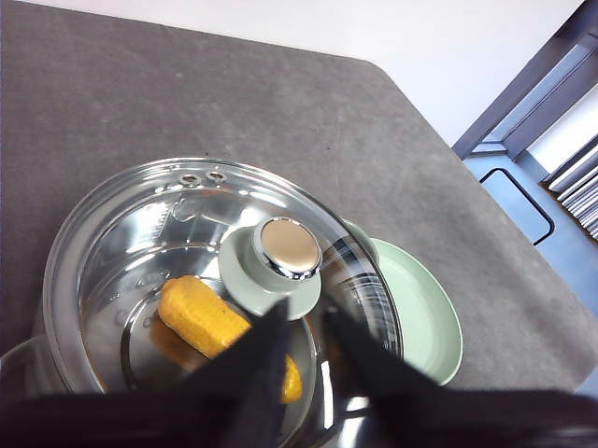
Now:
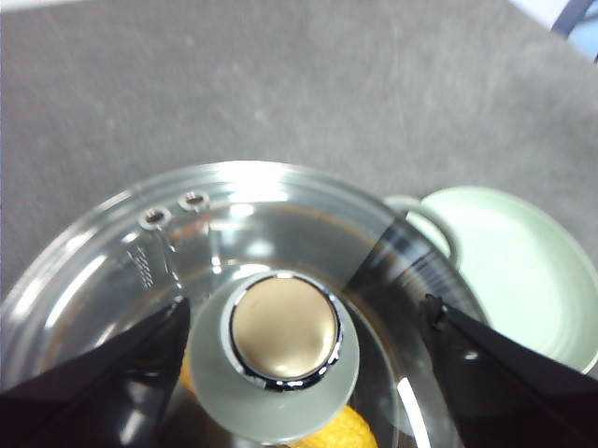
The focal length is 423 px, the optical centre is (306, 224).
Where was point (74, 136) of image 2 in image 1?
[71, 122]
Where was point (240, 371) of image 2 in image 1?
[266, 262]
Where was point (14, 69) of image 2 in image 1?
[23, 53]
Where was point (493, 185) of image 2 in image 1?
[396, 244]
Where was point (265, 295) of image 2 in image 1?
[280, 227]
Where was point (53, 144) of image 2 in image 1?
[51, 122]
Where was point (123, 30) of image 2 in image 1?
[125, 51]
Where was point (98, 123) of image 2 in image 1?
[94, 117]
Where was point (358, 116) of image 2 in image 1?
[305, 169]
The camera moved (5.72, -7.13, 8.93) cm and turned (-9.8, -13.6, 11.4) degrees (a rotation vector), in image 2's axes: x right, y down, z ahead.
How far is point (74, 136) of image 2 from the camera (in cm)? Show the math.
Same point in image 1: (71, 122)
Lens distortion: small
With the camera's turn undone = (71, 122) rotated by (9.8, 13.6, -11.4) degrees = (160, 94)
Parallax in x = 160 − 74 = 86 px
Pixels from centre = 160 − 306 = -146 px
Depth = (focal length × move right − pixels from centre × move ahead) / parallax = (423 × 5.72 − (-146) × 8.93) / 86 = (2419.56 − (-1303.78)) / 86 = 3723.34 / 86 = 43.3 cm
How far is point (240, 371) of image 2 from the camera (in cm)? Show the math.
Same point in image 1: (266, 262)
Lens distortion: small
With the camera's turn undone = (266, 262) rotated by (9.8, 13.6, -11.4) degrees = (368, 187)
Parallax in y = 187 − 371 = -184 px
Pixels from centre = 187 − 224 = -37 px
Depth = (focal length × move down − pixels from centre × move ahead) / parallax = (423 × (-7.13) − (-37) × 8.93) / (-184) = (-3015.99 − (-330.41)) / (-184) = -2685.58 / (-184) = 14.6 cm
